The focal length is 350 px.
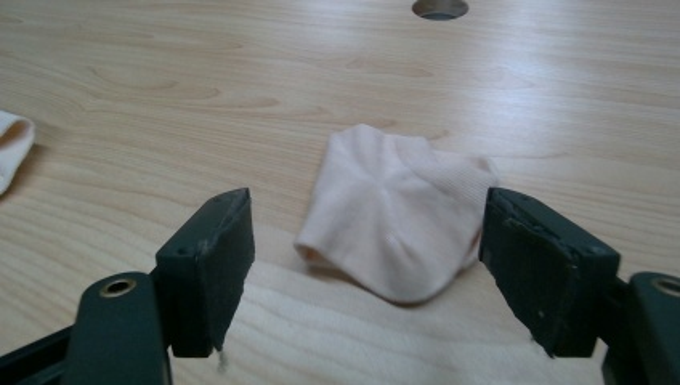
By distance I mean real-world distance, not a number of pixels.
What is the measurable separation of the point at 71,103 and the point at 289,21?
0.632 feet

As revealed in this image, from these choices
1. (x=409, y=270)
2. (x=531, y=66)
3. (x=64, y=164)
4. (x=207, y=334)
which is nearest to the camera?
(x=207, y=334)

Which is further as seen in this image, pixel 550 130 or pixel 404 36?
pixel 404 36

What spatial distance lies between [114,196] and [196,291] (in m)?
0.17

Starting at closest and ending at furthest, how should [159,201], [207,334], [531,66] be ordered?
[207,334] → [159,201] → [531,66]

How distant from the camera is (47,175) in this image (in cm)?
22.1

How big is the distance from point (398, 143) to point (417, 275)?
0.07m

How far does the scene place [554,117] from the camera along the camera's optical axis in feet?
0.70

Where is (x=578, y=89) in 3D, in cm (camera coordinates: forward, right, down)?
(22.7, 15.7, -6.8)

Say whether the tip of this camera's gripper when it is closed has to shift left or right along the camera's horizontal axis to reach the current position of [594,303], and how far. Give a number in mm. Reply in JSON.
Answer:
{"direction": "right", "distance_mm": 40}

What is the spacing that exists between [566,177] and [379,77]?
13.8cm

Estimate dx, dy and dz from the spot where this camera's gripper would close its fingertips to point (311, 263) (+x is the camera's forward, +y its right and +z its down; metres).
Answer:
(0.053, -0.022, 0.028)

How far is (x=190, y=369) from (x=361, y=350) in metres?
0.07

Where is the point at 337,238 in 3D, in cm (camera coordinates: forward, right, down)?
(16.7, -0.1, 2.2)

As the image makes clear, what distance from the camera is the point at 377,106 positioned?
0.765ft

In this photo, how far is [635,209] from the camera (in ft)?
0.55

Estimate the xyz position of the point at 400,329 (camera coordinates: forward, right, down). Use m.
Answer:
(0.144, 0.025, 0.057)

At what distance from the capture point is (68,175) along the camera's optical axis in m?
0.22

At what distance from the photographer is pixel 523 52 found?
258 millimetres

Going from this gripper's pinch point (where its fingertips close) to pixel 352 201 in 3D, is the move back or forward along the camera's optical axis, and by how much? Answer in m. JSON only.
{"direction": "forward", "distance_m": 0.060}

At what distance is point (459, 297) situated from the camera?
15.0 centimetres

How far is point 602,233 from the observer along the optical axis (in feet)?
0.53

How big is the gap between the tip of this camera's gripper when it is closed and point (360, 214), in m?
0.06

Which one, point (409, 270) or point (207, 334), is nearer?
point (207, 334)

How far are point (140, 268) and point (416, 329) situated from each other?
0.14m

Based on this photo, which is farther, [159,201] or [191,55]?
[191,55]

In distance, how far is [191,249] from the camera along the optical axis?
0.07 m
